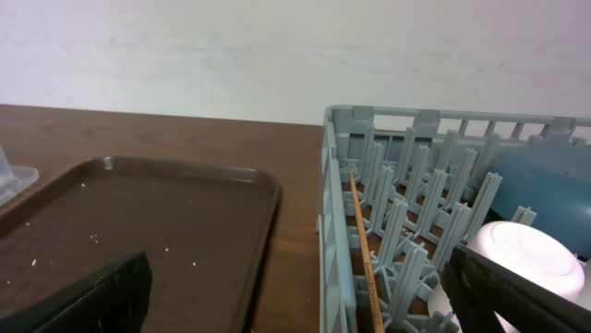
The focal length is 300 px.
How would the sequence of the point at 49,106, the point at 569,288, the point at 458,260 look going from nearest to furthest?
the point at 458,260, the point at 569,288, the point at 49,106

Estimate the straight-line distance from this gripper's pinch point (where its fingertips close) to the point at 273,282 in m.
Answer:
0.210

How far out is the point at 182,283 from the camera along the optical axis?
0.282 m

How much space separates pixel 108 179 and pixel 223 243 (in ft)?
0.731

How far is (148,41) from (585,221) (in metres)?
0.676

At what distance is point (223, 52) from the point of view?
56.8 cm

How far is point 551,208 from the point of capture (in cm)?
25.8

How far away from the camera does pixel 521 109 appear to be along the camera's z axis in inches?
22.02

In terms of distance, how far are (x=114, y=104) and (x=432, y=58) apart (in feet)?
2.124

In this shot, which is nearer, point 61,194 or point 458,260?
point 458,260

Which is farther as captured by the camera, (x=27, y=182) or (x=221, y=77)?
(x=221, y=77)

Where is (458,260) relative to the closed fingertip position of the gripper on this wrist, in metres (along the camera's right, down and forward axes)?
(0.050, -0.007, -0.006)

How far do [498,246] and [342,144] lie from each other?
0.278m

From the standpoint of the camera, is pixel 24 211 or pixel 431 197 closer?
pixel 431 197

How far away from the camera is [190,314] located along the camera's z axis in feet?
0.836

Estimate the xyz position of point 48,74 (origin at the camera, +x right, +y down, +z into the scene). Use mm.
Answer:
(-516, -192, 626)

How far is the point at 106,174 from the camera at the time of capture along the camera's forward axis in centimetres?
43.7

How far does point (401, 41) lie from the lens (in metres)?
0.527

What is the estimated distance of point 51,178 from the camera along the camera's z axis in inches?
16.76

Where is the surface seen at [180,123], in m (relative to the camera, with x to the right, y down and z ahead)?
(-0.229, -0.085, 0.610)

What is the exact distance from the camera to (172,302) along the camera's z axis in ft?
0.865

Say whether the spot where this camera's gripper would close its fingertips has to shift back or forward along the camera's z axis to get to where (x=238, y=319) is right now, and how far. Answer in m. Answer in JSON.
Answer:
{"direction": "forward", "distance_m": 0.156}

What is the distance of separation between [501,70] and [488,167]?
0.280 meters

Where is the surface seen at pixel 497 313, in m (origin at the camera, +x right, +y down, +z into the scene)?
(0.050, 0.036, 0.073)

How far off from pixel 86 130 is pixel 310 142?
1.400ft

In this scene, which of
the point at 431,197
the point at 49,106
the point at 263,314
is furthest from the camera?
the point at 49,106

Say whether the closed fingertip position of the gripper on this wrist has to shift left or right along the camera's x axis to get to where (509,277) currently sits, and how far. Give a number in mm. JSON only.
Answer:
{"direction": "right", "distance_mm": 52}
